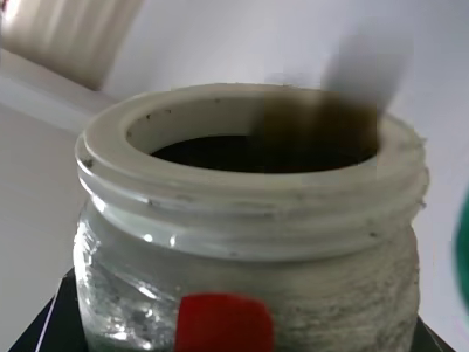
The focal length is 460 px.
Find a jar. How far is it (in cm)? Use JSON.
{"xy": [318, 246], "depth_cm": 5.5}
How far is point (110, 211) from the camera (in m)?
0.06
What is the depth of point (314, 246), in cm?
5.5
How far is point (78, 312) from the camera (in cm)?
7.0
